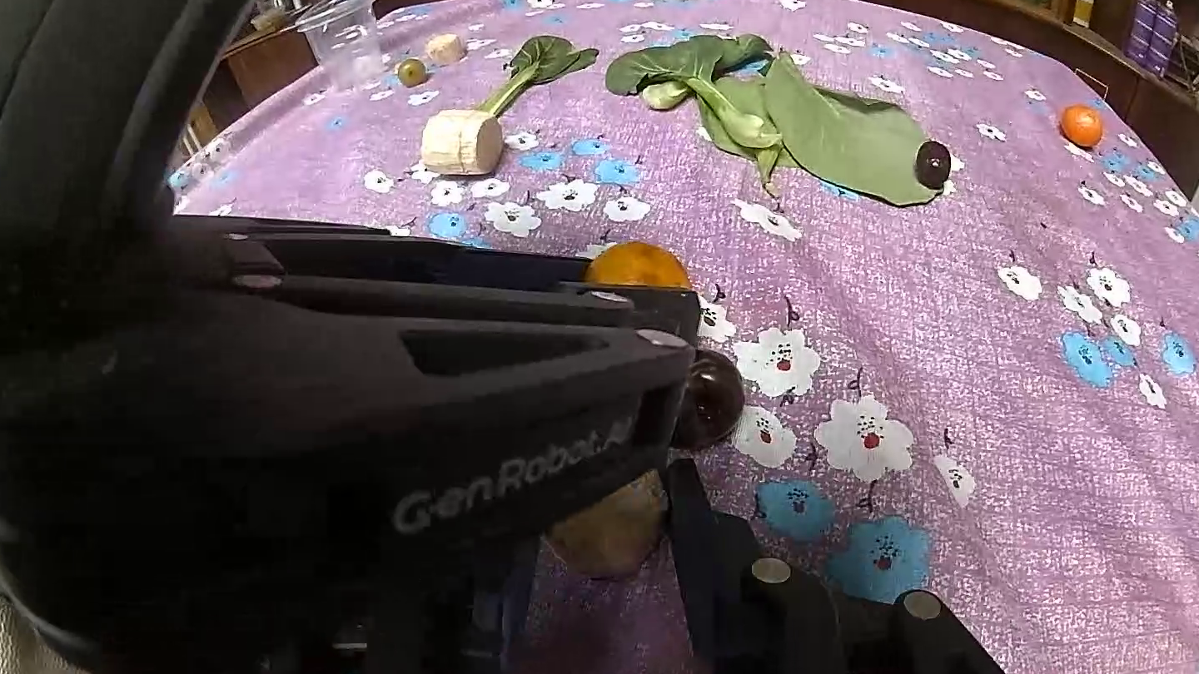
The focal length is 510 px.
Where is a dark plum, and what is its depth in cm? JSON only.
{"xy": [712, 402], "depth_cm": 12.6}
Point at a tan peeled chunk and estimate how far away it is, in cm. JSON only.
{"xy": [608, 535], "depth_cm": 10.6}
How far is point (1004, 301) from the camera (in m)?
0.15
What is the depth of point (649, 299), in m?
0.12
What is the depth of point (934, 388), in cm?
13.6
